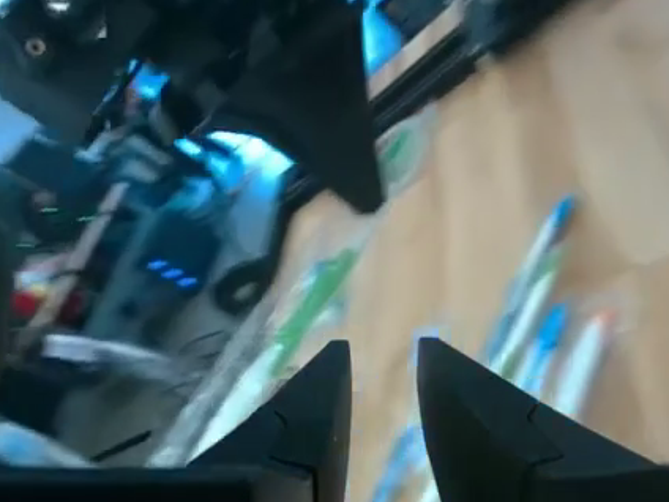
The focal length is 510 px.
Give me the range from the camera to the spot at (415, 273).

The depth is 40.1 cm.

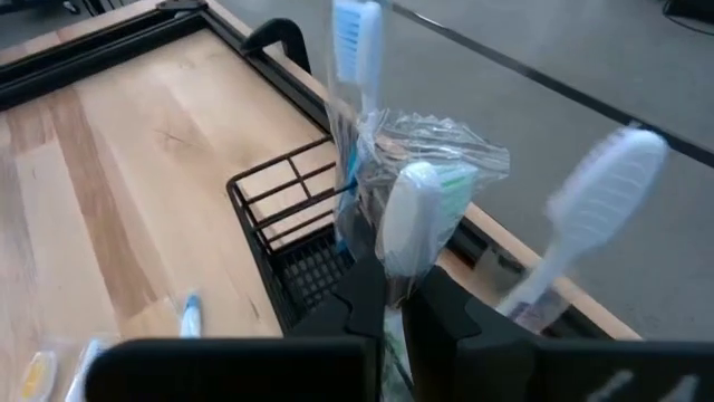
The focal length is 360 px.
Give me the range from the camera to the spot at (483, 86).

The depth is 169.8 cm.

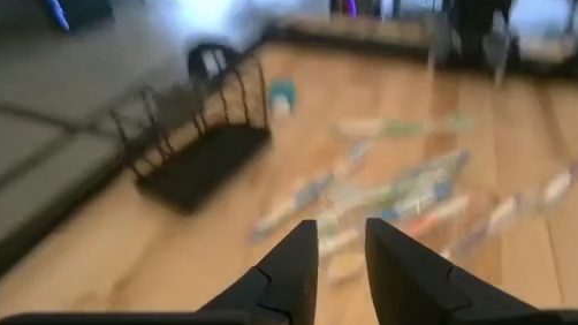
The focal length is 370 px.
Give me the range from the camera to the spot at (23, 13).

The depth is 317.1 cm.

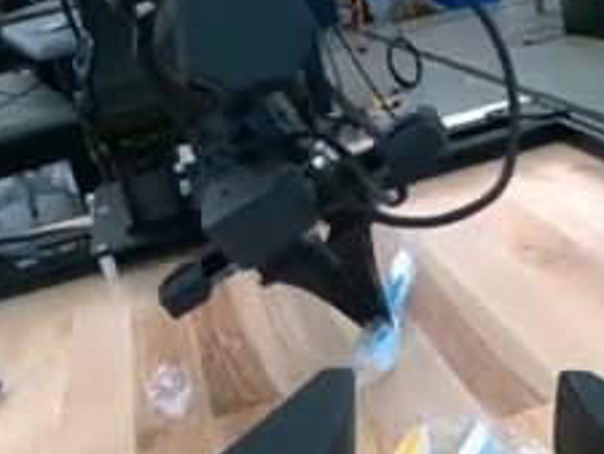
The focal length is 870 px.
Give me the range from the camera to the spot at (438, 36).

The depth is 560.4 cm.

